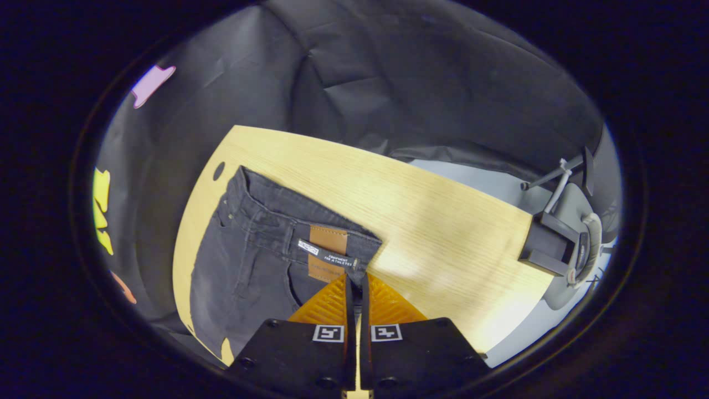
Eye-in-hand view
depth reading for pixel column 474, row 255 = 13 centimetres.
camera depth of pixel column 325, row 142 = 24 centimetres.
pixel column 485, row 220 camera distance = 14 centimetres.
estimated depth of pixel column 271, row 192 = 22 centimetres.
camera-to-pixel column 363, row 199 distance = 19 centimetres.
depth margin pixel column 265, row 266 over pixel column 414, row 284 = 5 centimetres.
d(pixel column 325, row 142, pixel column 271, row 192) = 11 centimetres.
